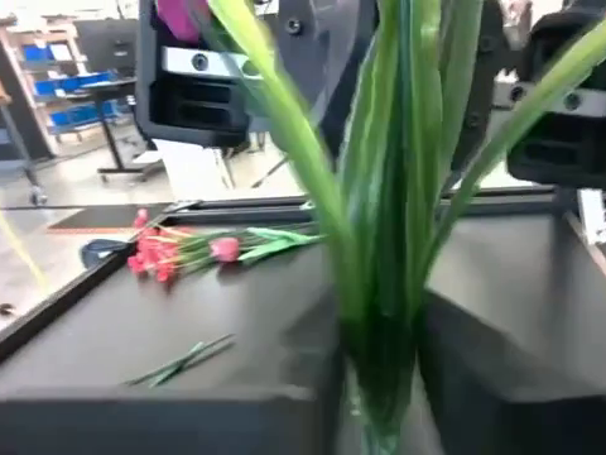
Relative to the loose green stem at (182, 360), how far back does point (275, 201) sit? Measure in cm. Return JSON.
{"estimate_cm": 35.5}
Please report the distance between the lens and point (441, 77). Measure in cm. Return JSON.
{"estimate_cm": 8.6}
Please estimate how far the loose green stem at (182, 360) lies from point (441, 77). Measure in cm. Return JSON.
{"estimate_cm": 43.8}
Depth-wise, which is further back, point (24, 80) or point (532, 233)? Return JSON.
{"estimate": "point (24, 80)"}
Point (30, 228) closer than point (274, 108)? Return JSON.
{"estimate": false}
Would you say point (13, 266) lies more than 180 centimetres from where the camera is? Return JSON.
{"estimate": true}
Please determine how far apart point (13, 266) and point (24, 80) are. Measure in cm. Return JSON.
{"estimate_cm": 205.3}
